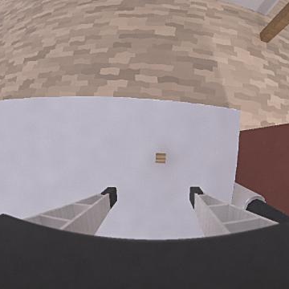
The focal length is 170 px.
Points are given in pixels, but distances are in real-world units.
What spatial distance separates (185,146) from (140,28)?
1.171 m

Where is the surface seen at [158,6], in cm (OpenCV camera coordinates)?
(8.1, -119.0, 111.9)

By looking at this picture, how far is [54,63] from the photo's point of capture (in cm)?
119.6

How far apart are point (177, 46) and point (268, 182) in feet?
3.609

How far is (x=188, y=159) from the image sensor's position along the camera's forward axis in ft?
1.437

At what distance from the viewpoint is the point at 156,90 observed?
112.3 cm

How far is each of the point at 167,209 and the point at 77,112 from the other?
1.233 feet

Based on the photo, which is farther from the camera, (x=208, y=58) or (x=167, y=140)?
(x=208, y=58)

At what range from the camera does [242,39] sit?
1058 mm

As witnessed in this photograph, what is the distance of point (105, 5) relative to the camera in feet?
3.806

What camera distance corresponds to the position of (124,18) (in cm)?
114.3

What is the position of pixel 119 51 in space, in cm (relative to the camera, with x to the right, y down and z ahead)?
(-20.9, -70.8, 114.6)

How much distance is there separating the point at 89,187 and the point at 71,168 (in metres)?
0.077

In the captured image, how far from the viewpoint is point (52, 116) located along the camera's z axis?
472 millimetres

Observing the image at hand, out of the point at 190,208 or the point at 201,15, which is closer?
the point at 190,208

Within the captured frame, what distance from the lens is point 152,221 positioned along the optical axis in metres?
0.447
